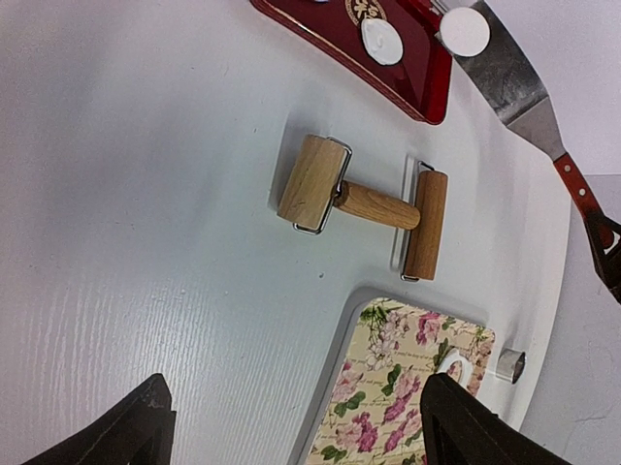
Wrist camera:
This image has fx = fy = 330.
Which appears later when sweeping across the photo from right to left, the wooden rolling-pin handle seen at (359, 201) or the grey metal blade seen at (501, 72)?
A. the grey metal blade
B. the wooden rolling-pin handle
B
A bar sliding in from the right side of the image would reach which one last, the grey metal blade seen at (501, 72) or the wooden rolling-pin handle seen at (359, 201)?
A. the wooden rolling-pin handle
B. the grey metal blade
A
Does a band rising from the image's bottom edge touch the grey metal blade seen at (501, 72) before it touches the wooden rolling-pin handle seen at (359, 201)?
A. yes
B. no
B
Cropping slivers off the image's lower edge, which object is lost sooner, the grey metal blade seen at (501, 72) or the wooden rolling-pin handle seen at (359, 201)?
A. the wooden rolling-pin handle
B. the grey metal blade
A
